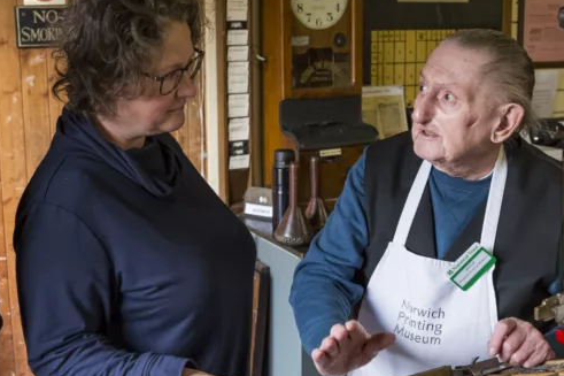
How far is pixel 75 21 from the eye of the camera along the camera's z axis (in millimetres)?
1557

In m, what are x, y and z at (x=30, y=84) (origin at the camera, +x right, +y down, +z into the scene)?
(-1.01, -0.42, 3.34)

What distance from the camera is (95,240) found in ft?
4.60

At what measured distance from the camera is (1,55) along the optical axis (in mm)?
3267

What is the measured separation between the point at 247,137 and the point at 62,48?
2.15m

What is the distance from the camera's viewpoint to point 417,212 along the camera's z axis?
1816 millimetres

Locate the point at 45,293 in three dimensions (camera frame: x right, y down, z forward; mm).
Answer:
(-393, 176, 1384)

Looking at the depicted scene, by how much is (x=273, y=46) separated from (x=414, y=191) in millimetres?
1925

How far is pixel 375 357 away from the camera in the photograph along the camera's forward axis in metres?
1.76

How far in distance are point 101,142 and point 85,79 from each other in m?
0.12

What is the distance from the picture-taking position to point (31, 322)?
141cm

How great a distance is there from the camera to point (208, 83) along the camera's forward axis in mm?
3646

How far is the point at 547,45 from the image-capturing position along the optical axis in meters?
4.63

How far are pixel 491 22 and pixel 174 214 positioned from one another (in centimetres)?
325

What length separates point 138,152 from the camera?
5.14 ft

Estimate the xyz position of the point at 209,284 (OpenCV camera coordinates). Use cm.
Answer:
(-13, 17, 152)

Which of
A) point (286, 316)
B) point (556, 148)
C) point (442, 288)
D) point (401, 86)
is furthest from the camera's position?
point (401, 86)

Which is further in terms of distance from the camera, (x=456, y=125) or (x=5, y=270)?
(x=5, y=270)

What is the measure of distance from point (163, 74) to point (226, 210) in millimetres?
320

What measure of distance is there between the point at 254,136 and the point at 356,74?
0.55m

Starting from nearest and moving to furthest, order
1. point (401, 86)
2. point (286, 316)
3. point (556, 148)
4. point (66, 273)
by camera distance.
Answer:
point (66, 273)
point (286, 316)
point (556, 148)
point (401, 86)

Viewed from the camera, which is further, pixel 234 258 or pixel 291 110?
pixel 291 110

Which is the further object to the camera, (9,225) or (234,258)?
(9,225)
